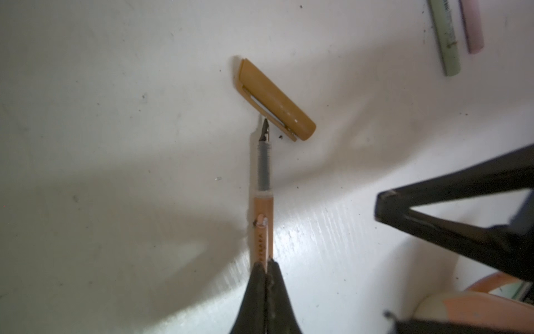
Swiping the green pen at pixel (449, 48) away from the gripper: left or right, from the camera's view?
right
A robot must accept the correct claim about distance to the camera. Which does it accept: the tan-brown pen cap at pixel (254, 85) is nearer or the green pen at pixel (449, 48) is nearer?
the tan-brown pen cap is nearer
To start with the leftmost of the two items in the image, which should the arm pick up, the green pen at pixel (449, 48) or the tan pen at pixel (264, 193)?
the tan pen
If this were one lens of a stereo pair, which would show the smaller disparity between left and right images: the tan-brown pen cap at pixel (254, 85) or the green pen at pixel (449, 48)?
the green pen
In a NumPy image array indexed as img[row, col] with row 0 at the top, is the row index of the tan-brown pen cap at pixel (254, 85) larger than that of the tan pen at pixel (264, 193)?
no
